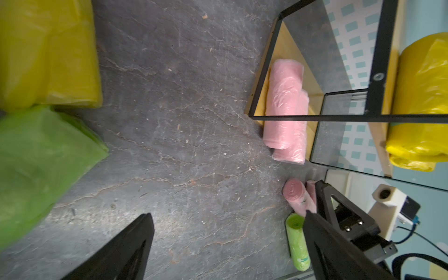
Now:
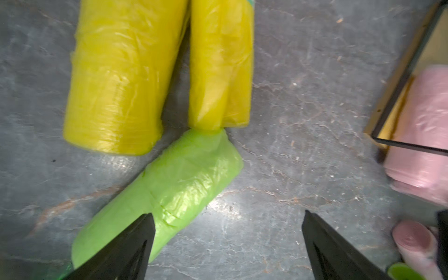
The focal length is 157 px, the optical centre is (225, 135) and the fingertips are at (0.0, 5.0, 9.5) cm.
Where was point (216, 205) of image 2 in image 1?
[89, 207]
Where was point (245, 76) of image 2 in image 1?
[76, 49]
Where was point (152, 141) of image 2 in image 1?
out of view
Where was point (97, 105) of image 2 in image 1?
out of view
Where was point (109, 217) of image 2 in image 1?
out of view
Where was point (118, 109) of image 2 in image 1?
out of view
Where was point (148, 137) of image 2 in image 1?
out of view
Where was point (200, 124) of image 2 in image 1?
[8, 102]
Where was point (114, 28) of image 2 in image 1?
out of view
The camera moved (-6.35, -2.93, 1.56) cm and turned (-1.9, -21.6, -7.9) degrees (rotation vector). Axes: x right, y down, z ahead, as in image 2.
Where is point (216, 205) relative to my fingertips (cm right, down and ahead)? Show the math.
In image 1: (89, 207)
Lens distortion: small
With the camera's turn undone = (89, 207) rotated by (1.9, 21.6, 7.9) degrees = (165, 175)
Parallax in x = 165 - 216 = -51 px
Pixels from centre = 165 - 225 = -60 px
Depth = (focal length · move right - pixels from centre · move ahead) / parallax = (157 · (-6.35) - (-60) · 1.56) / (-51) = (-996.95 - (-93.6)) / (-51) = -903.35 / (-51) = 17.7 cm
Right of the camera ≈ -1.1 cm
Down from the camera ≈ 7.4 cm
From the fingertips = (right, down, depth) - fingertips = (-1.1, 7.4, 17.7) - (0.0, 5.0, 9.5) = (-1.1, 2.4, 8.2) cm
Between the fingers? no
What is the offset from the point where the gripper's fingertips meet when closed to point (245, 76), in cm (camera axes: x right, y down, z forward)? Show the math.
In image 1: (76, 49)
Lens distortion: small
With the camera's turn undone = (76, 49) rotated by (1.9, 21.6, 7.9) degrees = (170, 49)
Parallax in x = 170 - 245 = -75 px
Pixels from centre = 170 - 225 = -55 px
Depth = (focal length · move right - pixels from centre · move ahead) / parallax = (157 · (-6.35) - (-55) · 1.56) / (-75) = (-996.95 - (-85.8)) / (-75) = -911.15 / (-75) = 12.1 cm
Right of the camera ≈ 1.5 cm
Down from the camera ≈ -4.3 cm
From the fingertips = (right, down, depth) - fingertips = (1.5, -4.3, 12.1) - (0.0, 5.0, 9.5) = (1.5, -9.3, 2.6) cm
Between the fingers? no
